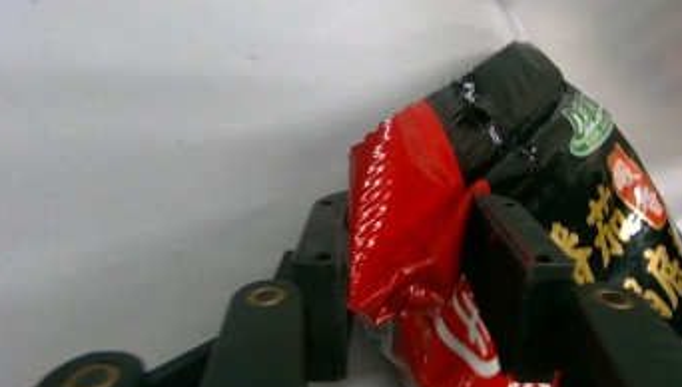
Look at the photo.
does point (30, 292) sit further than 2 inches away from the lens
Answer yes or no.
Yes.
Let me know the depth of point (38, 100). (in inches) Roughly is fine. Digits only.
4
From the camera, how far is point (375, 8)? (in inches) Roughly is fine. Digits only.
7
